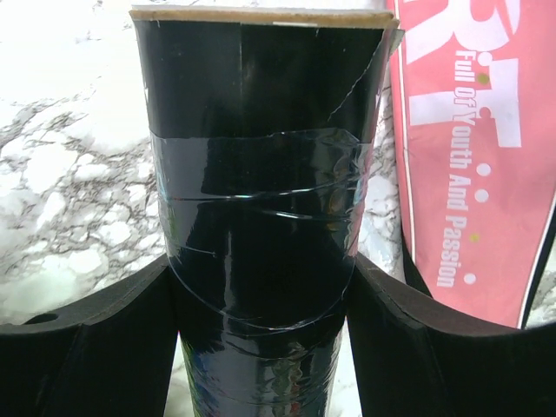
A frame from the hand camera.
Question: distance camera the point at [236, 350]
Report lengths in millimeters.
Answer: roughly 107 millimeters

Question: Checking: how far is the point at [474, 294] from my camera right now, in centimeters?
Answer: roughly 31 centimeters

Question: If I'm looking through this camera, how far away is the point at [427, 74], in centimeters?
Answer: roughly 32 centimeters

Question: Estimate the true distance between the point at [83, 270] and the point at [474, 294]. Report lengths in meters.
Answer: roughly 0.38 meters

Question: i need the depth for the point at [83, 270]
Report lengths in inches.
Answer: roughly 14 inches

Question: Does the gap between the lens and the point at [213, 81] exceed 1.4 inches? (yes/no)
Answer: yes

